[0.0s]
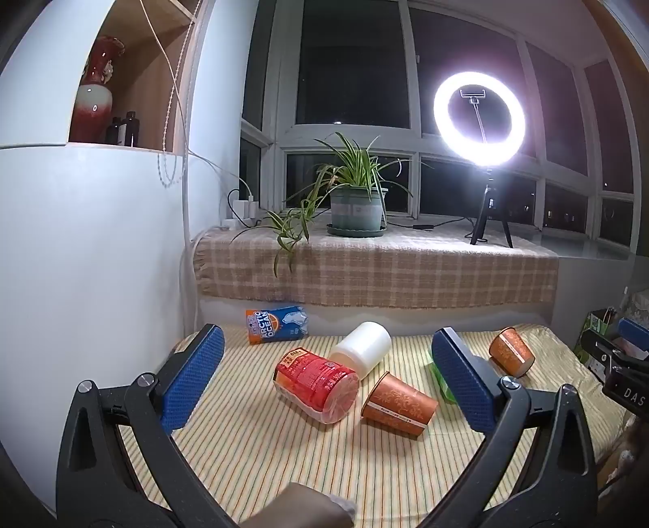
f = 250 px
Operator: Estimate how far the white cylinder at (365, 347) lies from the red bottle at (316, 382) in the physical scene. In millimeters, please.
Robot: 115 mm
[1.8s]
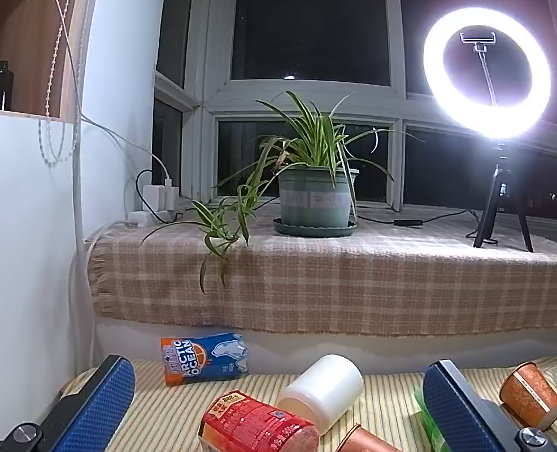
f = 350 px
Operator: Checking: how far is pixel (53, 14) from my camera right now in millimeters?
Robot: 405 mm
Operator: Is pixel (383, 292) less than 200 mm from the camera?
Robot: No
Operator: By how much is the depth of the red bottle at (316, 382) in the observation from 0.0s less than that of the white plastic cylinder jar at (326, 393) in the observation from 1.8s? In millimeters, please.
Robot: 71 mm
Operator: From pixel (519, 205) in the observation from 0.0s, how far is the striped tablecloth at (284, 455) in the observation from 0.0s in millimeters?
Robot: 1620 mm
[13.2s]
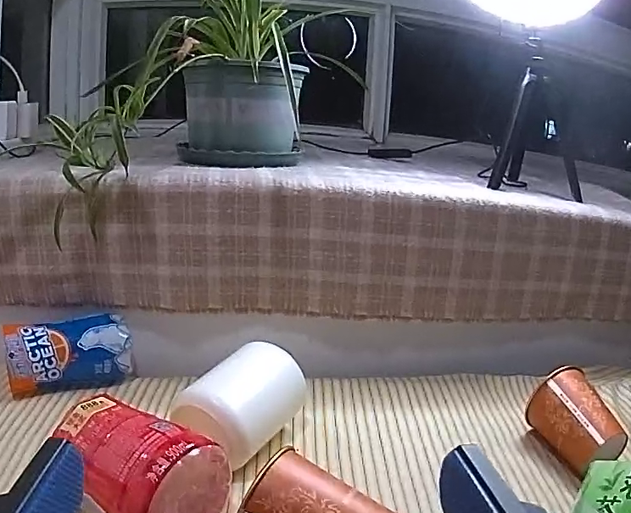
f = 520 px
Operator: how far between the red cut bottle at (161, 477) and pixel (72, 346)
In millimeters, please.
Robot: 228 mm
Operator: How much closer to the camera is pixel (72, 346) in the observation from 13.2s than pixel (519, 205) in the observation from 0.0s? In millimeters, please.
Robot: 731 mm
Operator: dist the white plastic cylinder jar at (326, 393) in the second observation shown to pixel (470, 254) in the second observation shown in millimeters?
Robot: 313 mm
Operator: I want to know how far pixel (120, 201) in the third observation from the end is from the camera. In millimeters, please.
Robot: 289 mm
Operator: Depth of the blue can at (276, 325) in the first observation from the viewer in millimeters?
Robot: 459 mm
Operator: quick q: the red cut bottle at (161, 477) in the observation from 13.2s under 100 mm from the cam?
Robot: No
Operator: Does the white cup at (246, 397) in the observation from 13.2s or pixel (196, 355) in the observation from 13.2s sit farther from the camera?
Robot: Pixel (196, 355) in the observation from 13.2s
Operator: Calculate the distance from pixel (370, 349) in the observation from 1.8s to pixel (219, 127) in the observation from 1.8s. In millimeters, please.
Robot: 973 mm
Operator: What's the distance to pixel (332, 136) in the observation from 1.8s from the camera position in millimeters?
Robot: 563 mm
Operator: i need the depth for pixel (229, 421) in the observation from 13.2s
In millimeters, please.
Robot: 334 mm
